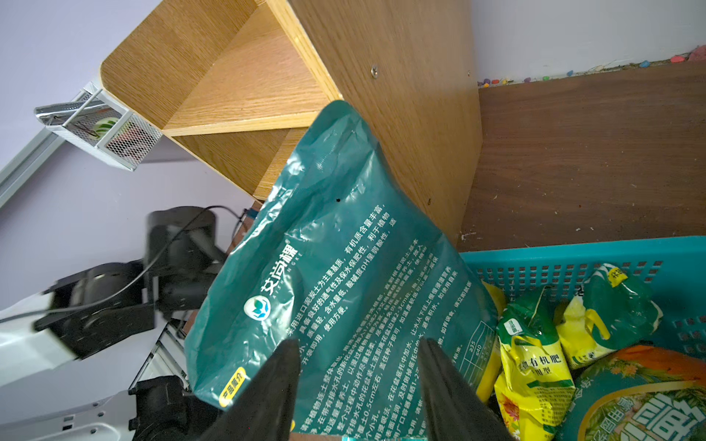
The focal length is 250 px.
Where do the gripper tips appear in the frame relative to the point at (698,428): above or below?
Above.

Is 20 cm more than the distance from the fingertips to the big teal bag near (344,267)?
Yes.

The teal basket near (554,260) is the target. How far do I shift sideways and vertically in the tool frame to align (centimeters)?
20.3 cm to the right and 6.3 cm down.

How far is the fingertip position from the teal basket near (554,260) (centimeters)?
25.9 cm.

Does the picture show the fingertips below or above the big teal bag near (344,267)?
Below.

